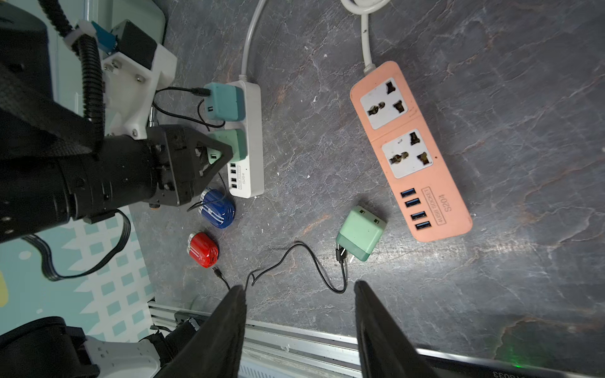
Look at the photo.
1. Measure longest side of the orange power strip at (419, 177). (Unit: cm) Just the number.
15.9
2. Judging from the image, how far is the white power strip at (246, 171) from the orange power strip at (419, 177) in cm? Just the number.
23.2
